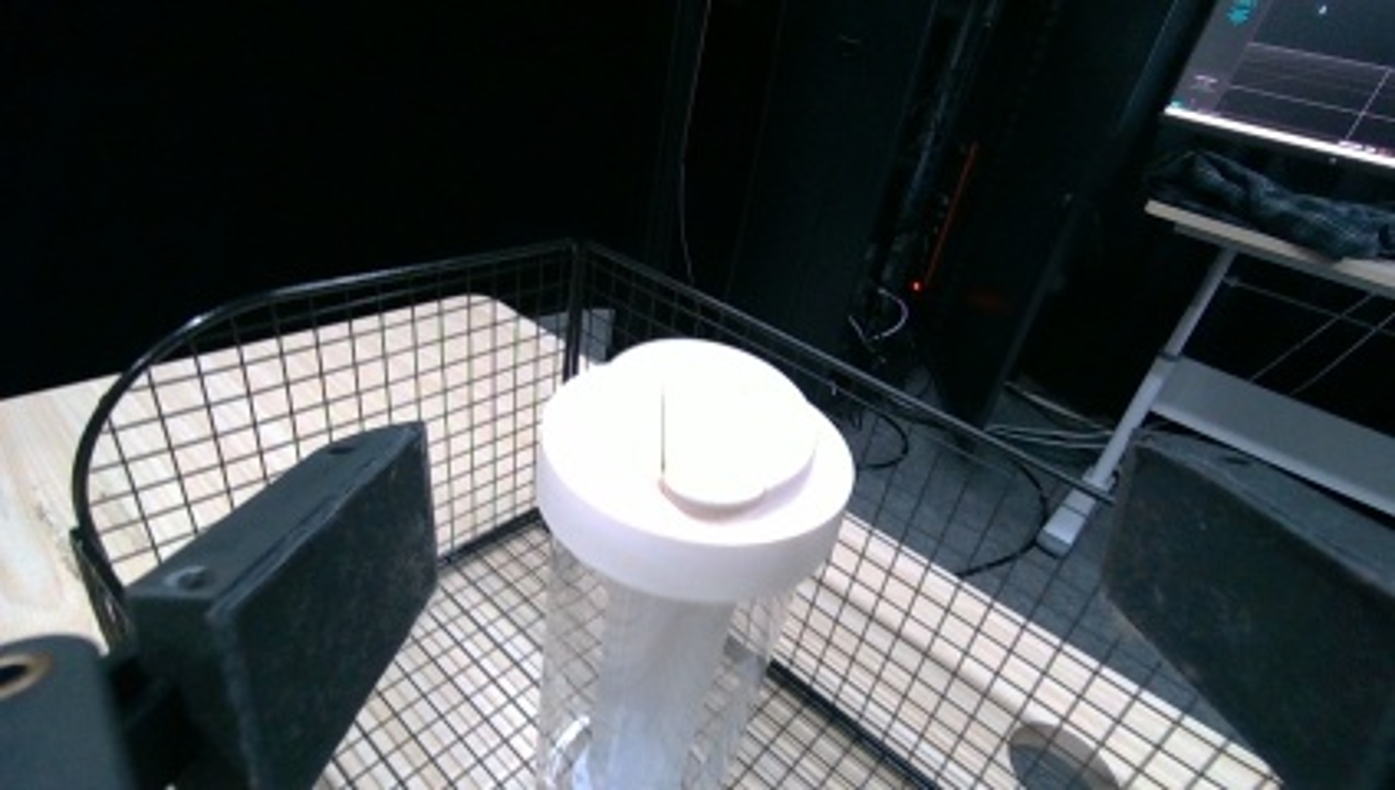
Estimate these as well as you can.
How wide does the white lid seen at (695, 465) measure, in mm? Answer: approx. 80mm
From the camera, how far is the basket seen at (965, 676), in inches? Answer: approx. 14.3in
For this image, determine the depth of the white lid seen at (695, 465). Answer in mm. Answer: approx. 164mm
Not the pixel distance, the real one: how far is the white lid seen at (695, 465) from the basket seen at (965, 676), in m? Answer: approx. 0.273m
